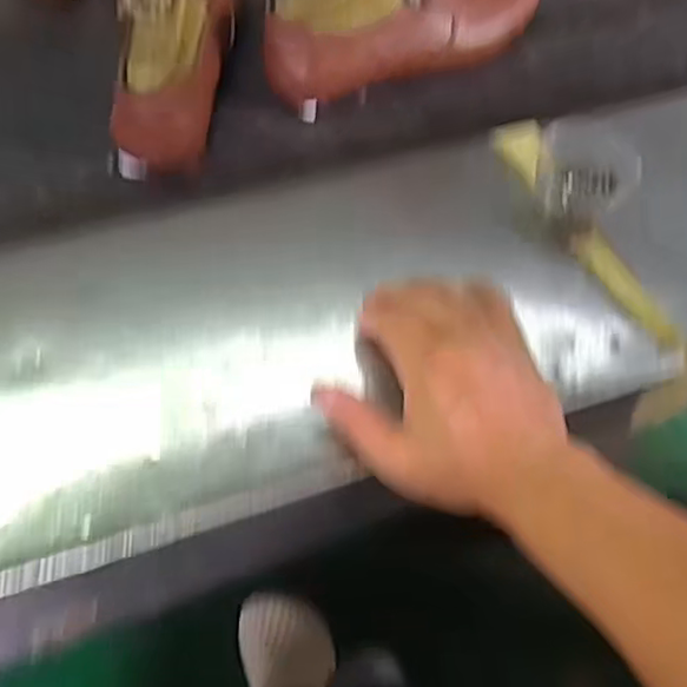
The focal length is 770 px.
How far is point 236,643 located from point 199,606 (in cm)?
6.9

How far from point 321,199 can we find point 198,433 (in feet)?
0.730

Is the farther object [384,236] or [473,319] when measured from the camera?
[384,236]

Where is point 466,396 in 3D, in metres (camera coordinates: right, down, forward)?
(0.060, 0.026, 0.377)

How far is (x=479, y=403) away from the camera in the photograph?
376 mm

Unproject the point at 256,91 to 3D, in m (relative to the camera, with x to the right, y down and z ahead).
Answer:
(-0.076, -0.218, 0.663)

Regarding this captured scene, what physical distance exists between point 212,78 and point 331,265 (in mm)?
216

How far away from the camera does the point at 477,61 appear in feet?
2.230

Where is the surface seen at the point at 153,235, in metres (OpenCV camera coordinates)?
(-0.134, -0.076, 0.540)

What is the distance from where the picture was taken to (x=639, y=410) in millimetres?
471

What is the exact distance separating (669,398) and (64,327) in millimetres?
365

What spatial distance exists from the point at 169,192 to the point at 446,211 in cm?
21.3

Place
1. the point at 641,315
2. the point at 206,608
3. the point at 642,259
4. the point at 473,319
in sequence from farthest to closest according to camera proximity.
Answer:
the point at 206,608 > the point at 642,259 > the point at 641,315 > the point at 473,319

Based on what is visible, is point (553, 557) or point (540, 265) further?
point (540, 265)

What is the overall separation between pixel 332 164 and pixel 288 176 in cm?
3.8

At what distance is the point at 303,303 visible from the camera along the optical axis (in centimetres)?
47.3

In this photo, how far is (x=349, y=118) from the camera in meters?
0.651

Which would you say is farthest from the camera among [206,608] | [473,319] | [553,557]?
[206,608]

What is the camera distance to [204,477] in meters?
0.406

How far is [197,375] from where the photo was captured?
1.450ft

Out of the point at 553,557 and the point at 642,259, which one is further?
the point at 642,259

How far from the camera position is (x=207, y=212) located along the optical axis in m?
0.568

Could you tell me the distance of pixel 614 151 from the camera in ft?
1.599
